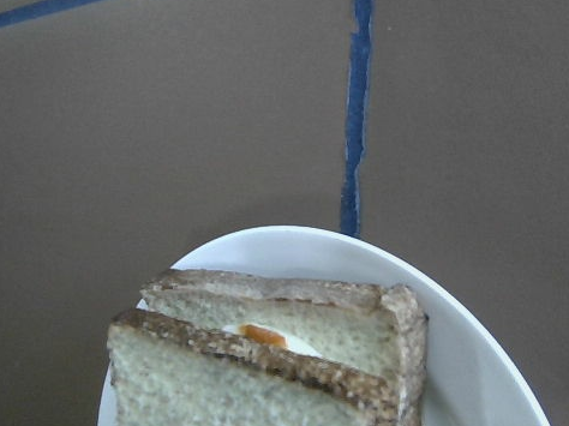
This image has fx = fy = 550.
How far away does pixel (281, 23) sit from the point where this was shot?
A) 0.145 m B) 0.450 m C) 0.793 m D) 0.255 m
D
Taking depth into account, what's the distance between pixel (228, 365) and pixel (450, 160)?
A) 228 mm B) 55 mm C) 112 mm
C
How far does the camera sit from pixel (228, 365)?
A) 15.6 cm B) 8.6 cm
A
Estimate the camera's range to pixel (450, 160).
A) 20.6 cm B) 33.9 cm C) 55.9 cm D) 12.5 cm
A
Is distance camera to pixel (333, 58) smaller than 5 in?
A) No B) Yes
A
